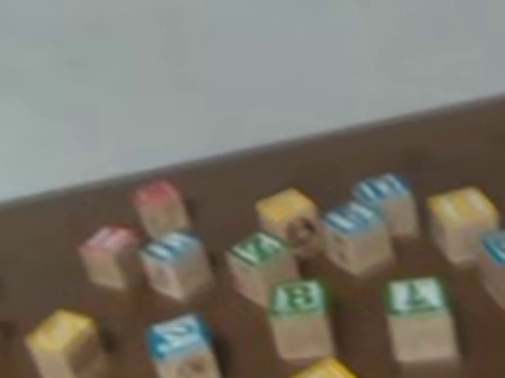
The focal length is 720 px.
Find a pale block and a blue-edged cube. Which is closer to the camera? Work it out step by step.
Pale block: at (464, 216), depth ≈ 41.2 cm
Blue-edged cube: at (183, 348), depth ≈ 36.9 cm
Comparison: 36.9 < 41.2
Closer: blue-edged cube
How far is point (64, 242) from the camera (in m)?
0.576
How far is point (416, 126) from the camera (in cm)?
59.8
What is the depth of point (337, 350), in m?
0.381
